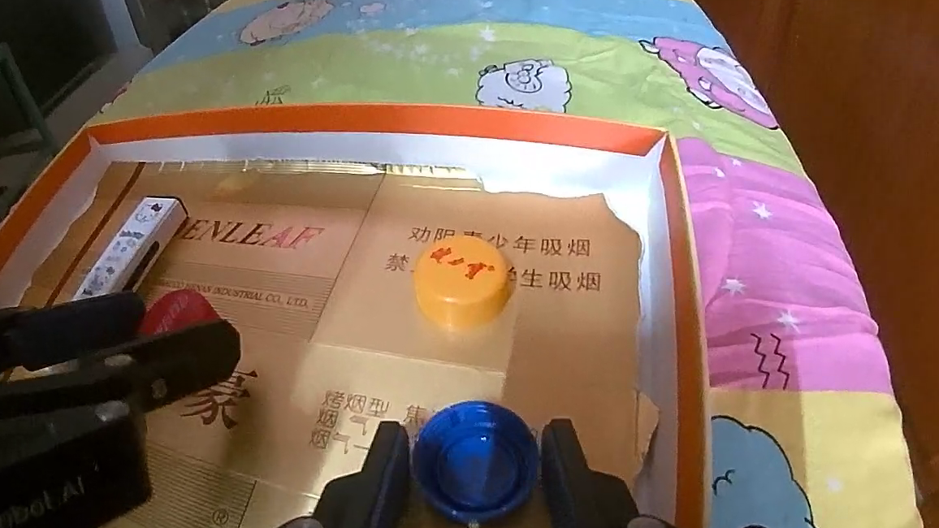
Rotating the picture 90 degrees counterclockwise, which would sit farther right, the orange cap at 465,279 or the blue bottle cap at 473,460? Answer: The blue bottle cap.
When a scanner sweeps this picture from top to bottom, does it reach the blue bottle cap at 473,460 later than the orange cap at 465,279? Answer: Yes.
